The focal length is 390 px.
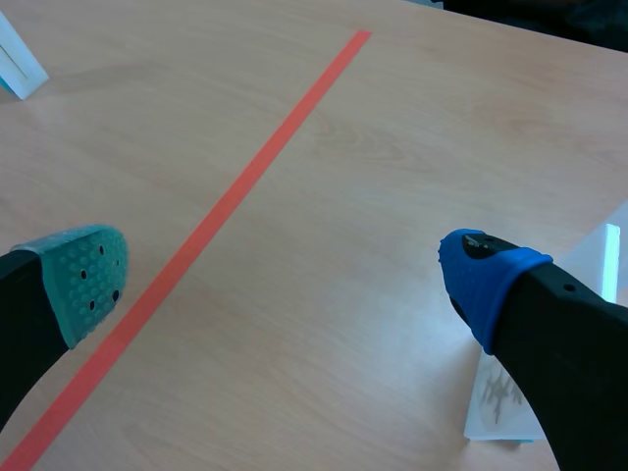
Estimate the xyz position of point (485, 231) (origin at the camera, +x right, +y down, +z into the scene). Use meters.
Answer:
(0.157, -0.002, 0.364)

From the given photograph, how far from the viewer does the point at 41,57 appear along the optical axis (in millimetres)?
514

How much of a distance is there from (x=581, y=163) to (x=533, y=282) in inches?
16.21

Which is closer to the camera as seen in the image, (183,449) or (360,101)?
(183,449)

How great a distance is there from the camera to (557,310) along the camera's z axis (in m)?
0.071

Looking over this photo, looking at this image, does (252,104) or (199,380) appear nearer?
(199,380)

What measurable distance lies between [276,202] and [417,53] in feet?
0.978

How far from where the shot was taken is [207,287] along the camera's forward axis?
0.336 m

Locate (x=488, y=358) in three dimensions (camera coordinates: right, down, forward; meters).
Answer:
(0.122, 0.091, 0.277)

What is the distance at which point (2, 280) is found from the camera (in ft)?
0.245

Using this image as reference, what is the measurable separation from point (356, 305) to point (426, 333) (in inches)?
2.40

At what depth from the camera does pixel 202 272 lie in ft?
1.129

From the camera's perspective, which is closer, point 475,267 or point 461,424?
point 475,267

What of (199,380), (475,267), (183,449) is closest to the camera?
(475,267)

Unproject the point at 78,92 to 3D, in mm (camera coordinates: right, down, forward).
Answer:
(-303, -177, 475)

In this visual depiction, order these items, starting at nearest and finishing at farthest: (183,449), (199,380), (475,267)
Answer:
(475,267) < (183,449) < (199,380)

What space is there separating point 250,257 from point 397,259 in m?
0.134

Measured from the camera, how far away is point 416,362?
30.3cm

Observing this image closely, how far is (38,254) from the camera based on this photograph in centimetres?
8.3

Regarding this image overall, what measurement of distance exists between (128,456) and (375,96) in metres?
0.429

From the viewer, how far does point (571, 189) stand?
388mm

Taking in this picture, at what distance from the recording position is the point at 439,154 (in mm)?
415

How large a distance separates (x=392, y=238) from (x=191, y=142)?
0.245 metres
